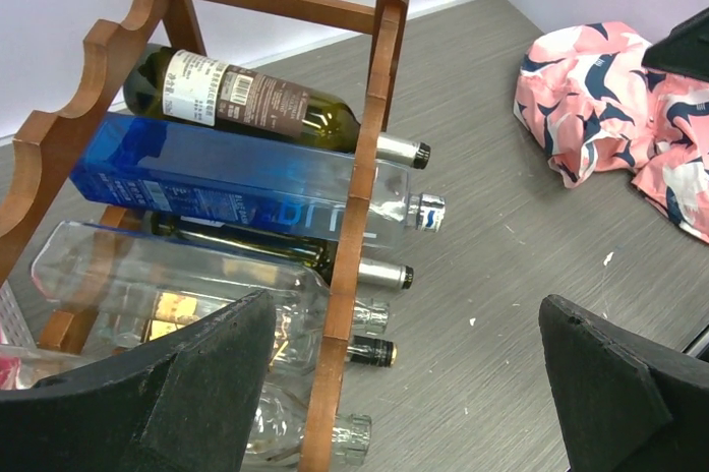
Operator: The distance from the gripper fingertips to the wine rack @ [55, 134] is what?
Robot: 27.6 centimetres
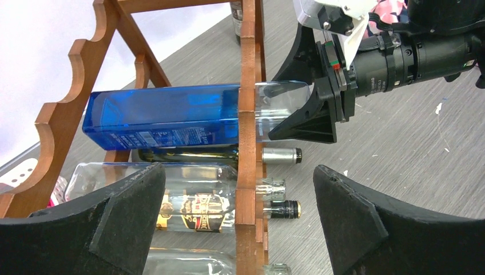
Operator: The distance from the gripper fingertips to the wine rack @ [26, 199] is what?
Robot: 20.4 centimetres
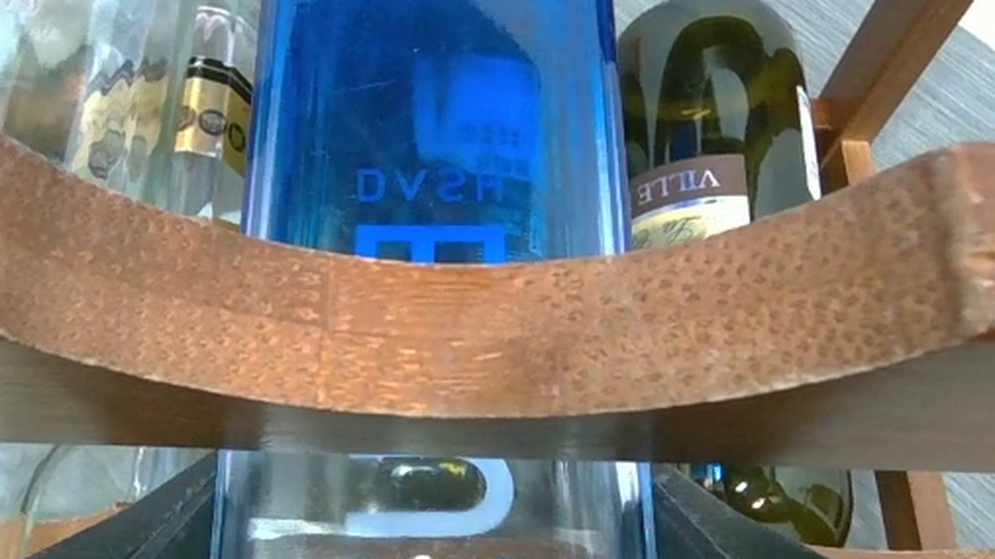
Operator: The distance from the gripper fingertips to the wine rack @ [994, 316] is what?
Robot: 10.4 centimetres
